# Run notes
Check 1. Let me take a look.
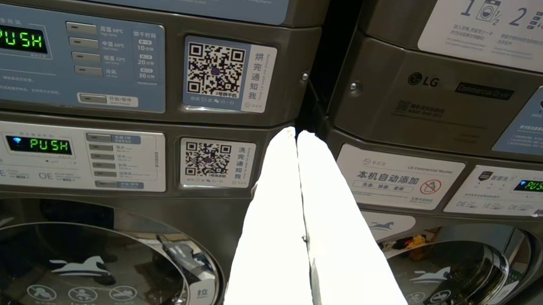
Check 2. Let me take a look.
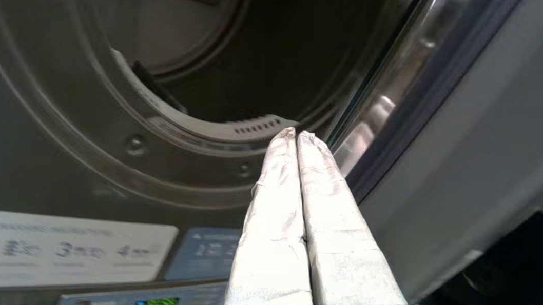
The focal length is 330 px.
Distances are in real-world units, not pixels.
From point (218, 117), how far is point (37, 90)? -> 195 mm
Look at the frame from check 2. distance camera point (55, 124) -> 291 mm
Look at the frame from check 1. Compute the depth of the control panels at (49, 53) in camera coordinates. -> 337 mm
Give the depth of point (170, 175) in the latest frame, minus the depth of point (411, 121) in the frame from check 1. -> -60 mm
